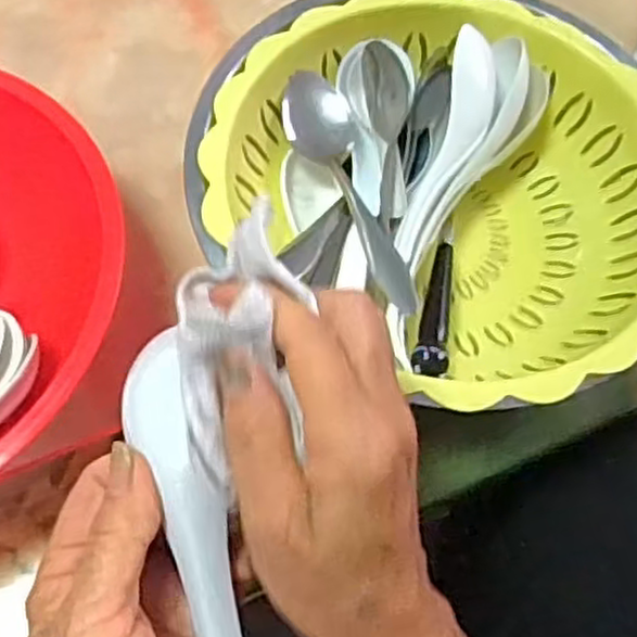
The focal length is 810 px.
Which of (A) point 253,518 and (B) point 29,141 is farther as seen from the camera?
(B) point 29,141

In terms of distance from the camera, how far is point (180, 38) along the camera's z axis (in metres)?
0.527

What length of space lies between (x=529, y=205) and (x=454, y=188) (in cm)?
7.4

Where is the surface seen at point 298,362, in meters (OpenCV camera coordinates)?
(-0.006, 0.014, 0.261)

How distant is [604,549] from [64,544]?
13.61 inches

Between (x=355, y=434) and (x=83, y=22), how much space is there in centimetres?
40.5

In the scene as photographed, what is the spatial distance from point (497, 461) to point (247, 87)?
0.239 meters

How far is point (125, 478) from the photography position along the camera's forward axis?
0.270m

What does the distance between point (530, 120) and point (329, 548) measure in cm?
29.9

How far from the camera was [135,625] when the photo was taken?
0.839ft

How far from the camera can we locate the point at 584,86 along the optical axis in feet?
1.503

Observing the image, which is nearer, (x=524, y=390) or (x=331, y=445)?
(x=331, y=445)

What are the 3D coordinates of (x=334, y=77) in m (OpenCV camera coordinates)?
(0.010, -0.143, 0.470)

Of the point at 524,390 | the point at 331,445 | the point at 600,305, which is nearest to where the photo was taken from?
the point at 331,445

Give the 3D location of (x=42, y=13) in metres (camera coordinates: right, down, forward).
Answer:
(-0.188, -0.208, 0.534)

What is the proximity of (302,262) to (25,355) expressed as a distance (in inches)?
5.44

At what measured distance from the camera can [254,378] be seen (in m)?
0.264

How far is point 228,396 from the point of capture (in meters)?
0.267

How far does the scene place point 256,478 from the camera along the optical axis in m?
0.258

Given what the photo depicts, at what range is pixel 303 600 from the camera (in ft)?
0.854

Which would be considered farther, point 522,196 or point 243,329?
point 522,196

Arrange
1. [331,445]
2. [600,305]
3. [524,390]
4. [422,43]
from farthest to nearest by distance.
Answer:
[422,43] → [600,305] → [524,390] → [331,445]

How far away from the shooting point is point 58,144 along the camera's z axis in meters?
0.399
